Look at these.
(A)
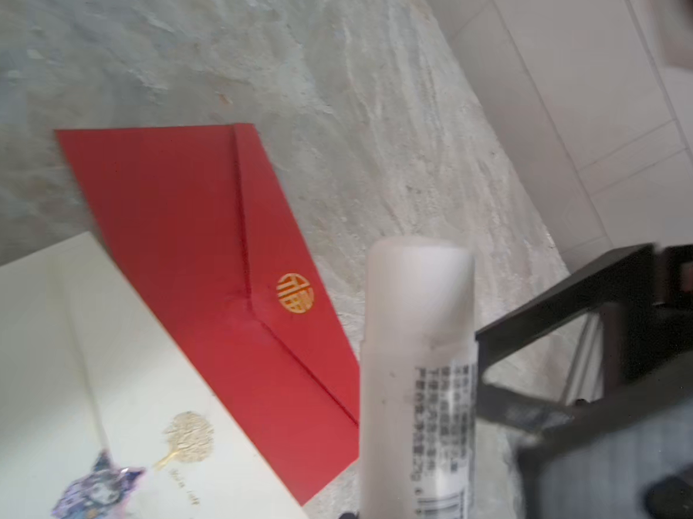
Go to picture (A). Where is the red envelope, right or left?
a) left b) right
a)
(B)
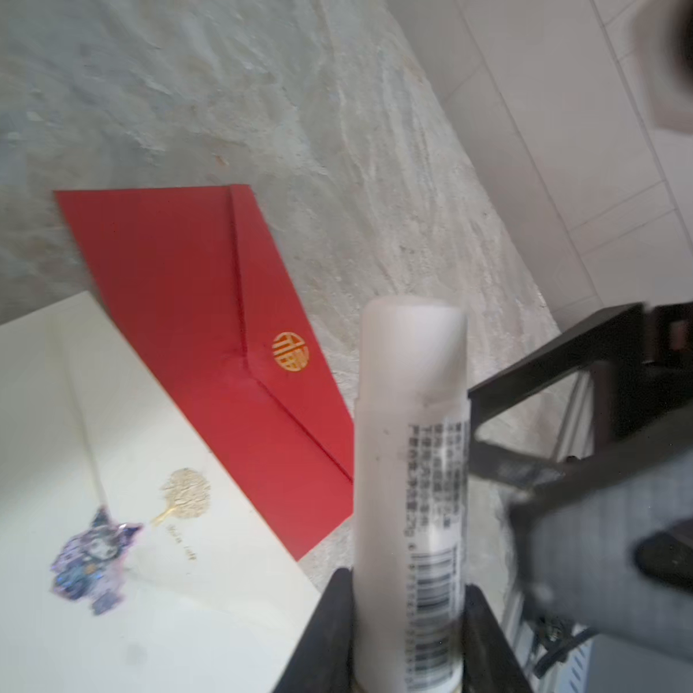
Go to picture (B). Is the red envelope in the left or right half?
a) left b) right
a)
